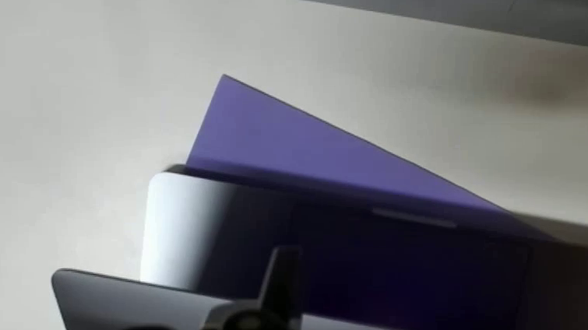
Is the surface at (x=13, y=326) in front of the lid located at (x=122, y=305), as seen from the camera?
No.
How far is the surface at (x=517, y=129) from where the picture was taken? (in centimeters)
31 centimeters.
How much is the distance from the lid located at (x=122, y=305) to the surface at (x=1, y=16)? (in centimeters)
20 centimeters.
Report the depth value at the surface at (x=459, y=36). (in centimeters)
31 centimeters.
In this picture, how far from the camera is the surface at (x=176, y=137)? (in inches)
14 inches.
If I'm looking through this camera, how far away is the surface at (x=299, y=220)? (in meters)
0.34 meters.
